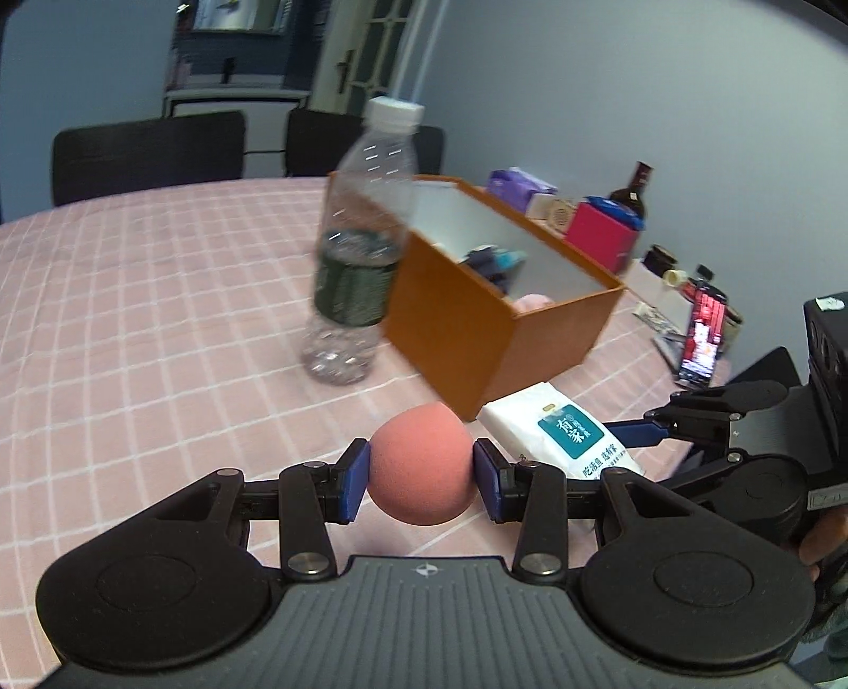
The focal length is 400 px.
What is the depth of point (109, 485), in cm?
19.7
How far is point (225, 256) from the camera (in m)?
0.44
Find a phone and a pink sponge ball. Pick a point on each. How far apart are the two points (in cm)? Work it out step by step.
Phone: pixel (701, 339), depth ≈ 49.6 cm
Pink sponge ball: pixel (420, 462), depth ≈ 14.1 cm
Difference in the image plane ≈ 42.2 cm
Depth difference = 49.6 - 14.1 = 35.5 cm
Total distance = √(difference in the image plane² + depth difference²) = √(42.2² + 35.5²) = 55.1 cm
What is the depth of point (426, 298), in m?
0.34
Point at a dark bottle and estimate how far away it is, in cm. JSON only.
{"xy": [634, 188], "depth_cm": 73.1}
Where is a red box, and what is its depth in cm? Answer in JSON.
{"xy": [602, 233], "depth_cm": 69.7}
